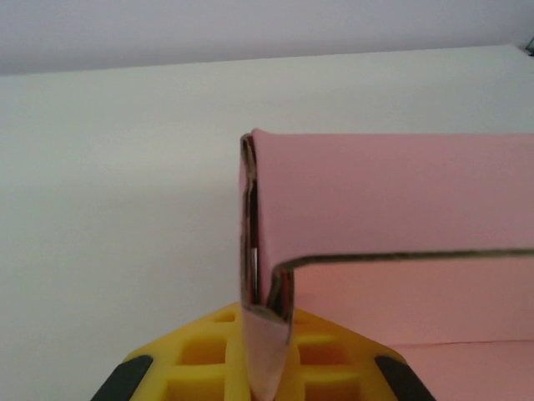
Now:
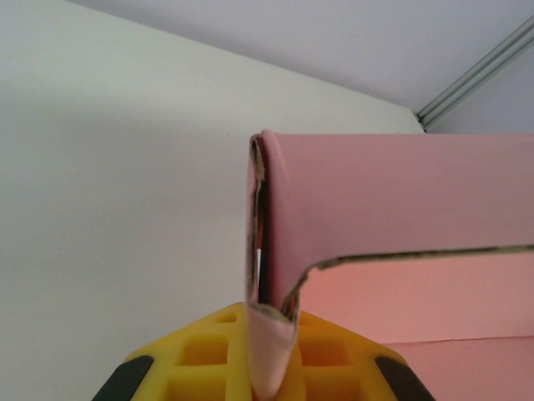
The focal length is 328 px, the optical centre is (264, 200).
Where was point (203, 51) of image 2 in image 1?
[234, 64]
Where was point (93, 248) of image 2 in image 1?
[127, 291]
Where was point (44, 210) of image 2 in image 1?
[81, 260]
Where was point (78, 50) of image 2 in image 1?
[111, 102]
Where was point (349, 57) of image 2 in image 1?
[406, 12]
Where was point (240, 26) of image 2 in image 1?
[269, 26]
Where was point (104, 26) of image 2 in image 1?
[135, 73]
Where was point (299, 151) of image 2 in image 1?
moved
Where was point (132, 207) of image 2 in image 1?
[167, 240]
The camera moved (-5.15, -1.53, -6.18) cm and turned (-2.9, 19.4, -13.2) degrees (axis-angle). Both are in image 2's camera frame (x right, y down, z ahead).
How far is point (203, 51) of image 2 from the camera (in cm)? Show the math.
Match in image 1: (234, 64)
Lens distortion: small
With the camera's turn undone = (234, 64) rotated by (2.9, -19.4, 13.2) degrees = (152, 15)
Shift in x = 152 - 203 = -51 px
Pixels from centre = 152 - 264 = -112 px
Depth = (focal length × move right - pixels from centre × move ahead) / shift = (328 × (-5.15) - (-112) × (-6.18)) / (-51) = (-1689.2 - 692.16) / (-51) = -2381.36 / (-51) = 46.7 cm
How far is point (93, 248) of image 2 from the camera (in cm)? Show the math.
Match in image 1: (127, 291)
Lens distortion: small
With the camera's turn undone = (127, 291) rotated by (2.9, -19.4, 13.2) degrees = (-50, 238)
Shift in x = -50 - 93 = -143 px
Pixels from centre = -50 - 264 = -314 px
Depth = (focal length × move right - pixels from centre × move ahead) / shift = (328 × (-5.15) - (-314) × (-6.18)) / (-143) = (-1689.2 - 1940.52) / (-143) = -3629.72 / (-143) = 25.4 cm
